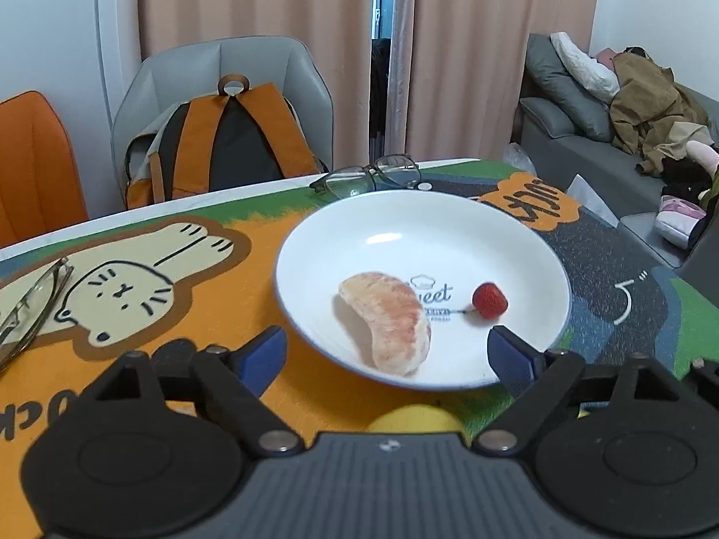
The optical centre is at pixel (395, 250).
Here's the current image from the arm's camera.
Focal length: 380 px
What translation vector, in mm, points from the camera to the peeled pink pomelo segment? Axes: x forward, y left, z up.
(218, -3, -42)
